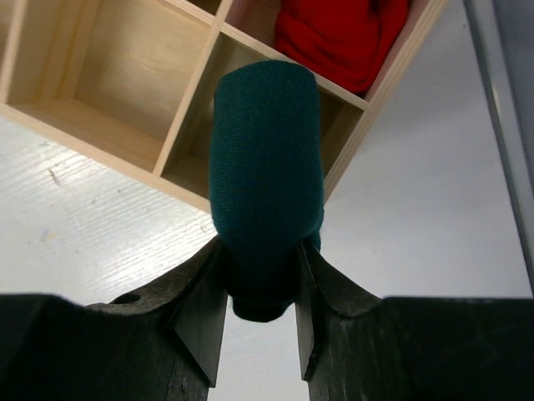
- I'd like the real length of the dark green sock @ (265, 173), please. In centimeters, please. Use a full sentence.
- Measured end to end, the dark green sock @ (265, 173) is approximately 9.9cm.
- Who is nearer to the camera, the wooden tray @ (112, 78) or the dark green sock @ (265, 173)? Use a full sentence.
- Between the dark green sock @ (265, 173) and the wooden tray @ (112, 78), the nearer to the camera turns out to be the dark green sock.
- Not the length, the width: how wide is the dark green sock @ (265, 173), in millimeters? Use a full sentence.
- Side to side, the width of the dark green sock @ (265, 173) is about 44mm.
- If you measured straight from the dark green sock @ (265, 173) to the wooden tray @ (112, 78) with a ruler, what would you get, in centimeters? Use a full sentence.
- As the crow flies, the dark green sock @ (265, 173) to the wooden tray @ (112, 78) is 12.9cm.
